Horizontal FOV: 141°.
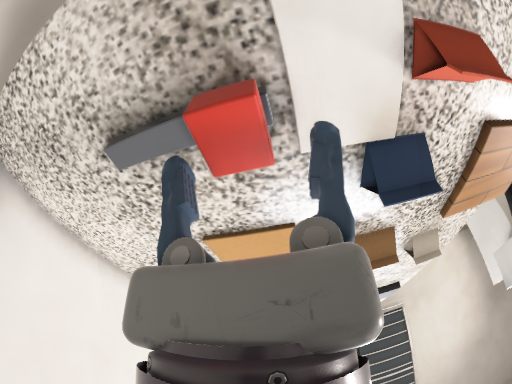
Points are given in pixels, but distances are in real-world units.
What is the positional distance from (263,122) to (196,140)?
3.8 cm

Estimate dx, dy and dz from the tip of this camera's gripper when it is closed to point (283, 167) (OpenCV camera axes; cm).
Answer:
(2.9, 0.3, 6.1)

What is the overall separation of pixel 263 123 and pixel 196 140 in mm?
38

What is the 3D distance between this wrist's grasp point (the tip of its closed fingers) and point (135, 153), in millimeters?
95

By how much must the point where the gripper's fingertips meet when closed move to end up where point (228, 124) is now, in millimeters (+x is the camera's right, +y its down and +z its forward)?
(-9, -11, -18)

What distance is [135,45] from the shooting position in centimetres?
9.6

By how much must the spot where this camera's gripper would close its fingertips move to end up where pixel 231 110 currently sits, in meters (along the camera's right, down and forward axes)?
(-0.007, -0.016, -0.024)

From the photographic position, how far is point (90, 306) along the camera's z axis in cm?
26.7

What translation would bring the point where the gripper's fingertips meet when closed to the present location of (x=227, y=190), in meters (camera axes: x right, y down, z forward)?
(-0.023, 0.023, 0.080)

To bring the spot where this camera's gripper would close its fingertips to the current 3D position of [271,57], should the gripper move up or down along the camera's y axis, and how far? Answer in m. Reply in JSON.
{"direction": "up", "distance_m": 0.060}

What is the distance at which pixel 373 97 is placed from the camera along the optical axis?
0.415 ft

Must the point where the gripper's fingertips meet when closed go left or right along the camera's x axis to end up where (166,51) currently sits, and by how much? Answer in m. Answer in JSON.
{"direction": "left", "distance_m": 0.052}

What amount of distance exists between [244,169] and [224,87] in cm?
5.1

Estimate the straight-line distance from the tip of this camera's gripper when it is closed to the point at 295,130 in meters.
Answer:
0.053

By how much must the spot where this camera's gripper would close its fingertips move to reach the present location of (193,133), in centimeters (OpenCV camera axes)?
(-2.9, -0.7, -1.5)

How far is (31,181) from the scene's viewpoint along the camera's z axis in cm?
17.4

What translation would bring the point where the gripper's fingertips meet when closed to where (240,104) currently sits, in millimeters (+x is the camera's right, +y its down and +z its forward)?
(-3, -18, -26)

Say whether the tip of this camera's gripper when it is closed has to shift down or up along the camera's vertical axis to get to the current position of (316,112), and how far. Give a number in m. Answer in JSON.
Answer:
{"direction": "up", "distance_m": 0.033}

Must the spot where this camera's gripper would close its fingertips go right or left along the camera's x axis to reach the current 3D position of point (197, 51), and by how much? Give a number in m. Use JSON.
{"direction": "left", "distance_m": 0.032}

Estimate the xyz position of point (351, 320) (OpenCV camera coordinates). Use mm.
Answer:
(20, 27, 34)
